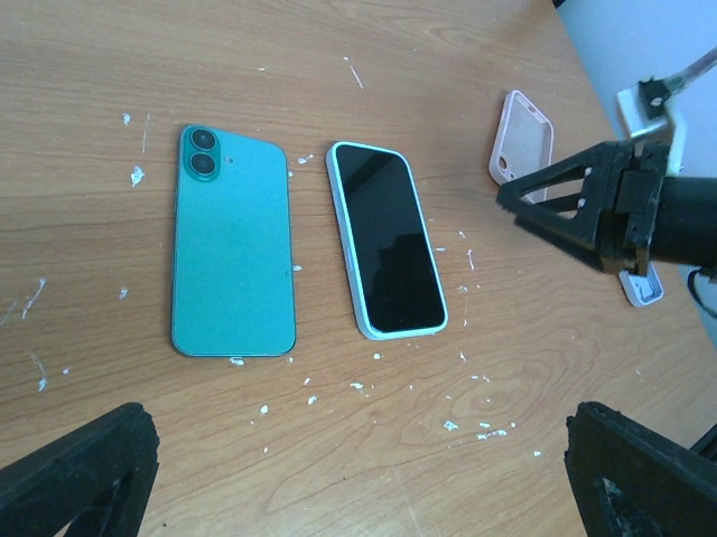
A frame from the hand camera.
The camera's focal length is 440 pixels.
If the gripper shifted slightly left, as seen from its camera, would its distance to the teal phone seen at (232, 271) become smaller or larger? Smaller.
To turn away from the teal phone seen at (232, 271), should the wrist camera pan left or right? Right.
